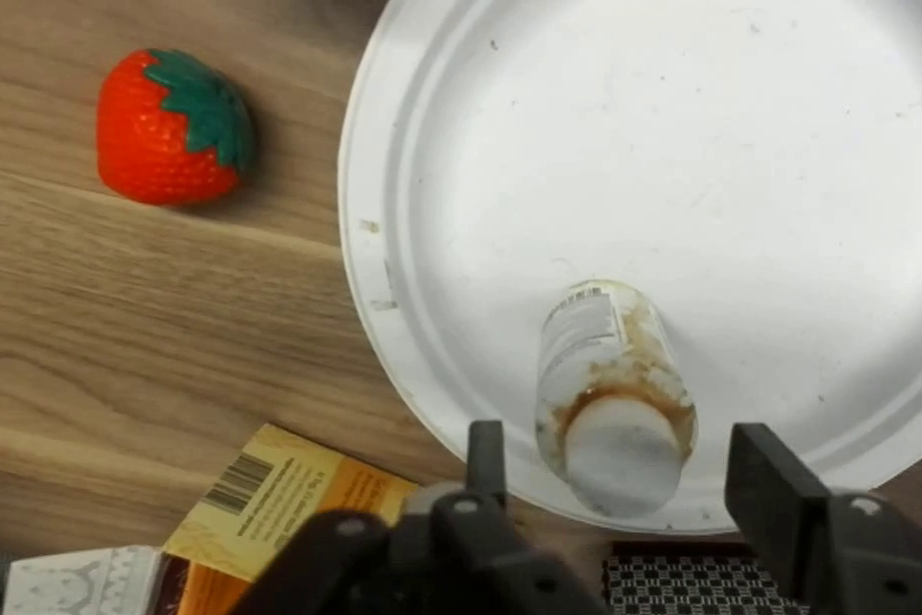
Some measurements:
Give your best guess for how wide the white-capped bottle at (614, 402) is. Report lengths in millimeters.
approximately 39 mm
How far is the white-capped bottle at (614, 402) located from the plate at (814, 163), in millimeters?
approximately 114 mm
depth check: the plate vs the white-capped bottle at (614, 402), which is farther
the plate
